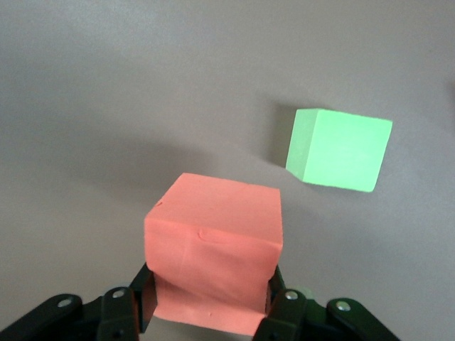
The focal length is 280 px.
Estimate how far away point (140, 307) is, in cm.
12.0
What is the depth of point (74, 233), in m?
0.28
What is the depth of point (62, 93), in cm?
25.2
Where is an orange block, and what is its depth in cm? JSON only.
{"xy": [214, 249], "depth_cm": 11.8}
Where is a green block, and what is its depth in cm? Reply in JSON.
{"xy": [340, 148], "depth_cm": 21.1}
